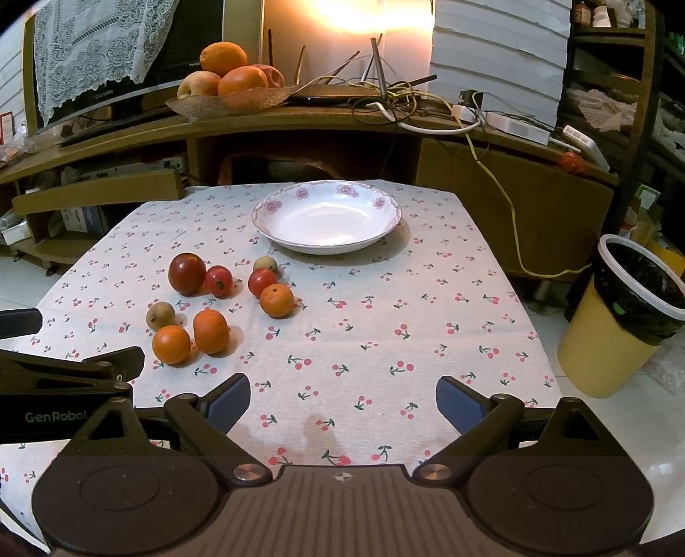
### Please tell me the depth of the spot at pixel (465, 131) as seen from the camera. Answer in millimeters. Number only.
434

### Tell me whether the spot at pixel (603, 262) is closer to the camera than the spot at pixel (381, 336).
no

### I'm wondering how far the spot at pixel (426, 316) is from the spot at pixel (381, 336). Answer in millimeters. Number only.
49

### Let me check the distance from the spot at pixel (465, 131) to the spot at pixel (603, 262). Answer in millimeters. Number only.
337

